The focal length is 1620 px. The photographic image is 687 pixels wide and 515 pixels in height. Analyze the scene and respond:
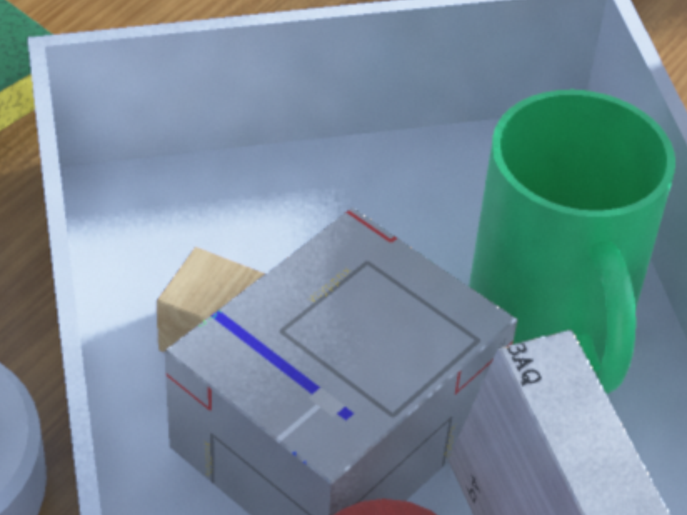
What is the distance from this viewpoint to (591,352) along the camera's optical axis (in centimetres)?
63.7

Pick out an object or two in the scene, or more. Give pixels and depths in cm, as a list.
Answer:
- box (332,379): 57.9 cm

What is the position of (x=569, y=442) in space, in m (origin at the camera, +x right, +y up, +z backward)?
(0.069, -0.057, -0.507)

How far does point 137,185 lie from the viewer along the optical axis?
0.722 metres

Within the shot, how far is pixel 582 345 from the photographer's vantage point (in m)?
0.638

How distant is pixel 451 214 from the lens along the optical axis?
72.0 centimetres

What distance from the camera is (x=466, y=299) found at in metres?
0.607

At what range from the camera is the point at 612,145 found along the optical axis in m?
0.646

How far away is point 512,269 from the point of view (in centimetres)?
62.5

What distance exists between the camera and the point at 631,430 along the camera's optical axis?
0.646 meters
